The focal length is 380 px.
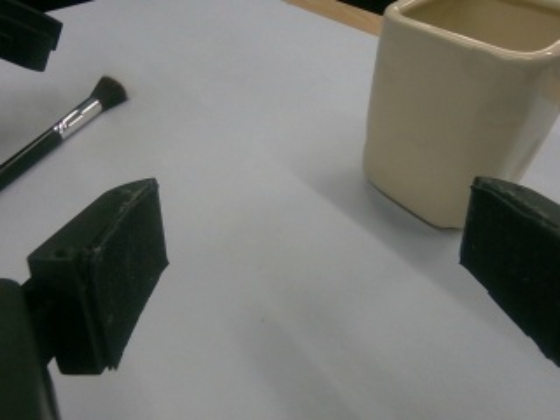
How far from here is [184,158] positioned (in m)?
0.281

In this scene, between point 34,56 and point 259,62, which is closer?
point 34,56

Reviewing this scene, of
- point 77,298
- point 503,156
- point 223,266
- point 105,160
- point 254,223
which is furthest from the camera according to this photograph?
point 105,160

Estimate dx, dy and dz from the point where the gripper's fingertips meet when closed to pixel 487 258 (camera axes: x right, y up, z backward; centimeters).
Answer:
(3.9, -0.5, 2.2)

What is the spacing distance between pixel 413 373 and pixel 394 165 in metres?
0.109

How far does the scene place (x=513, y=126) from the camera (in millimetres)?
166

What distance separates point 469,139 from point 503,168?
28 mm

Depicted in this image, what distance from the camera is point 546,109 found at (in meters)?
0.180

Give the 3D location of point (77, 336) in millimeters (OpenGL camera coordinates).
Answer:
(-36, -23, -69)

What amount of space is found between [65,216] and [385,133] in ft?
0.670

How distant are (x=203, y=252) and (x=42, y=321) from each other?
6.05 inches

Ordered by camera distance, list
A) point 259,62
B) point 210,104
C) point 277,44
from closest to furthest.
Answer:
point 210,104
point 259,62
point 277,44

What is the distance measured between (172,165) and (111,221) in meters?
0.207

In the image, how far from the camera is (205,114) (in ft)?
1.051

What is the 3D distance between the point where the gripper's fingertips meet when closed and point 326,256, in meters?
0.104

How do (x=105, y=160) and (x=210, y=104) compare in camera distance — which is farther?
(x=210, y=104)

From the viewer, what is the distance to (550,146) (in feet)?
0.904

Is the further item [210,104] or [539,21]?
[210,104]

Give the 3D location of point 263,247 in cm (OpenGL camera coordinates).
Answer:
(-1.0, -2.2, -22.0)

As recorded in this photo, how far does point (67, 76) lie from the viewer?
37.8cm

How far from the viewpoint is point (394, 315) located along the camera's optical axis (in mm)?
186

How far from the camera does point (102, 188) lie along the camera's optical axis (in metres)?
0.262

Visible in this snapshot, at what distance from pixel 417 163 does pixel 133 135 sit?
21.7 cm

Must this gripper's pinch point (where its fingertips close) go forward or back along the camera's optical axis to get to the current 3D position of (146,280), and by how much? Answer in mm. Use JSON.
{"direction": "back", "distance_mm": 24}

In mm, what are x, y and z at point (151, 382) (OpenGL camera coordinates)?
(-57, -77, -170)

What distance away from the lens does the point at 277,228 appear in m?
0.229

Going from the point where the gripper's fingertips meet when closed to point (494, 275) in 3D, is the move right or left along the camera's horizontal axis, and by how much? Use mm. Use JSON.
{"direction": "right", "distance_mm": 40}
